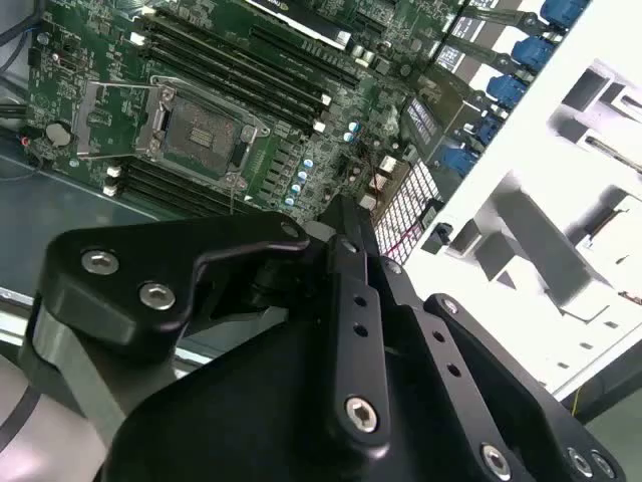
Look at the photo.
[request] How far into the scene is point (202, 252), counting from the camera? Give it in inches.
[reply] Point (202, 252) sits about 3.4 in away.
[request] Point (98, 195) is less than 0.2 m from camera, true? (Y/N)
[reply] N.
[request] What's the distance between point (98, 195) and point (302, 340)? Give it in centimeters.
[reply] ~35.1 cm
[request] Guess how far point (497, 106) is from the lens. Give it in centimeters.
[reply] Around 21.0 cm.
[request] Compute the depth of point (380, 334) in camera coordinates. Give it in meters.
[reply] About 0.084 m.
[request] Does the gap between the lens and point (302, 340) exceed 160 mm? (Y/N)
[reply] N.
